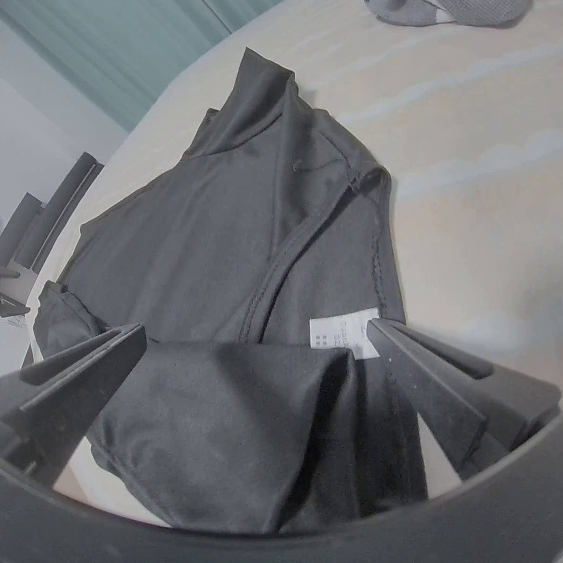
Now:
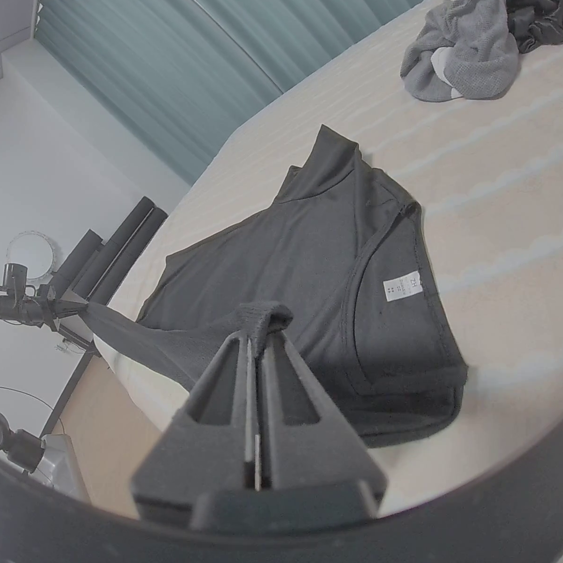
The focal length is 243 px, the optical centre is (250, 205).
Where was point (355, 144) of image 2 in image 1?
[289, 74]
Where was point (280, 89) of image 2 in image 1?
[230, 30]
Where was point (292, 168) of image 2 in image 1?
[209, 112]
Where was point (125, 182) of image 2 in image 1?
[64, 138]
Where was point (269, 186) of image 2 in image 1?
[186, 138]
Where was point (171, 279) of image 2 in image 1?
[79, 256]
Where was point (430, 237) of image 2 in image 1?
[406, 241]
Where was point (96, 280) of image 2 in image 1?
[39, 246]
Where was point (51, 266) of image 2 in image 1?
out of view
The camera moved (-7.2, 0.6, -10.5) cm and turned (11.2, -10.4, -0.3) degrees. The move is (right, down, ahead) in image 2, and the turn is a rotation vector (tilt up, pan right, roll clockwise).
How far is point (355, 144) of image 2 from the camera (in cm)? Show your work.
Match in image 1: (289, 74)
Lens distortion: too large to triangulate
Depth ≈ 32.1 cm
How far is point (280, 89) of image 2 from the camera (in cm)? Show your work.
Match in image 1: (230, 30)
Lens distortion: too large to triangulate
Depth ≈ 162.7 cm
